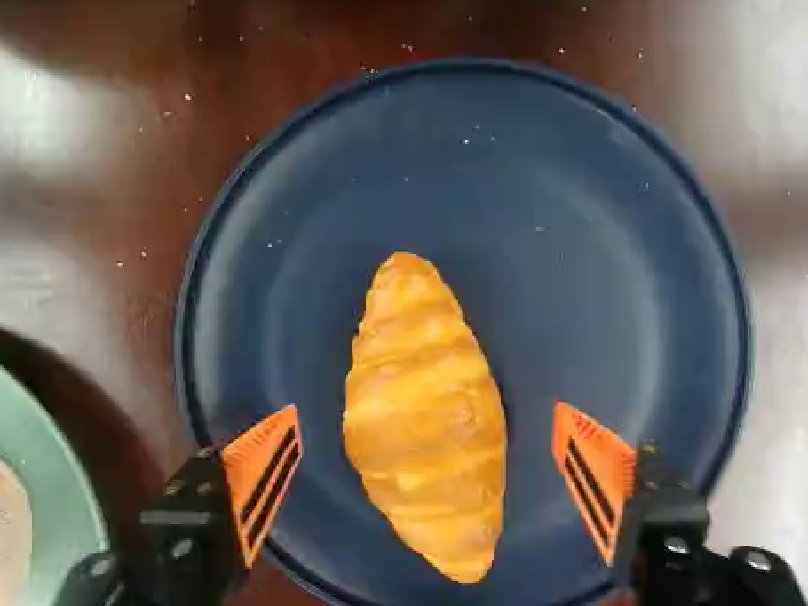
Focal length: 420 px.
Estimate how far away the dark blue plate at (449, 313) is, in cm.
19.5
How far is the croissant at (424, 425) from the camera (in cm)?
17.7
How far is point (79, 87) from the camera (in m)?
0.204
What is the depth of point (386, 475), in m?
0.168
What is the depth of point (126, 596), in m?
0.102
